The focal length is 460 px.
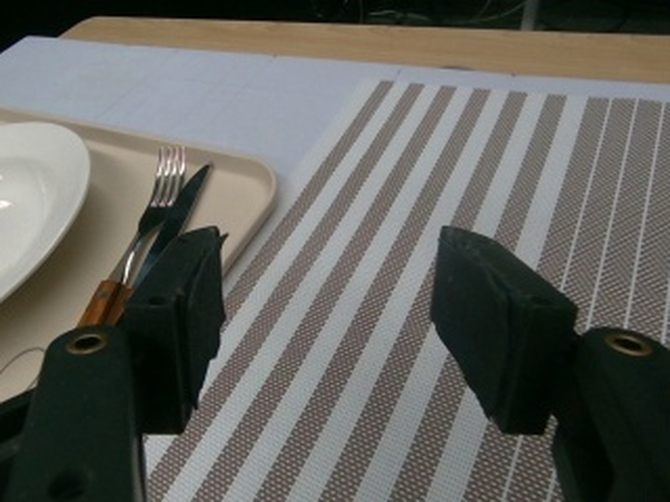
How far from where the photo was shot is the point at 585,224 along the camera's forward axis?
23.0 cm

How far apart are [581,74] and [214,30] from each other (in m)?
0.371

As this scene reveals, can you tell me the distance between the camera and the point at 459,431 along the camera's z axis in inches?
7.03

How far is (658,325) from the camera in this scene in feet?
0.640

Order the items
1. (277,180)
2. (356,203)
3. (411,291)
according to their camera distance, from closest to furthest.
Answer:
(411,291), (356,203), (277,180)

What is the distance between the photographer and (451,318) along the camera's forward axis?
9.7 centimetres

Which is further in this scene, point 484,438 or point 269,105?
point 269,105

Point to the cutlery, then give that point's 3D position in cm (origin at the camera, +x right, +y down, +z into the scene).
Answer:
(160, 214), at (-11.0, -2.3, 27.8)

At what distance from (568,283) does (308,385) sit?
0.124 meters

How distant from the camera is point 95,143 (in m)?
0.351

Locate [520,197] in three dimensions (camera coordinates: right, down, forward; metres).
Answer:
(0.096, -0.028, 0.248)

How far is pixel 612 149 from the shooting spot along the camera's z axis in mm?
259

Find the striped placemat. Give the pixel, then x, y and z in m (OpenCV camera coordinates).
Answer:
[499, 166], at (0.091, -0.048, 0.265)

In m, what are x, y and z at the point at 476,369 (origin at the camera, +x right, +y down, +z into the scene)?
(0.026, 0.022, 0.087)

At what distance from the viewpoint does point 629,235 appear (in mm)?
222

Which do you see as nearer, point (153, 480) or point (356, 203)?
point (153, 480)

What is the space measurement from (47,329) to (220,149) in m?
0.152

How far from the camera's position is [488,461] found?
6.73 inches
